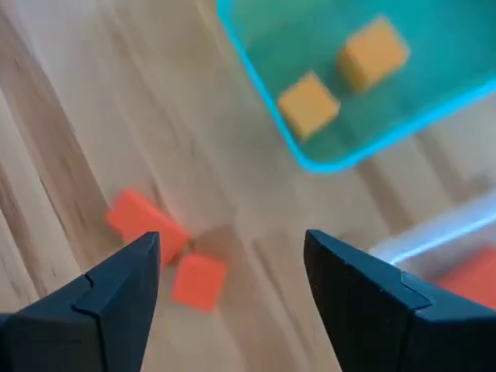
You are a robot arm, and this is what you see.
How far apart sideways are the gripper tips and the teal bin at (x=464, y=35), and in what direction? Reply in plain English. 0.170m right.
How far apart sideways are the gripper tips and the red block at (x=488, y=279), and in what direction? Reply in plain English. 0.166m right.
How far apart sideways are the gripper tips and the orange block at (x=133, y=216), and in what direction? Reply in plain English. 0.062m left.
How far forward, along the gripper's axis, is the orange block at (x=133, y=216) from the tips of the jaws? Reply in plain English. 0.129m more.
Up or down in my own frame, to aim at the teal bin at (x=464, y=35)? Reply in plain English. I'd say up.
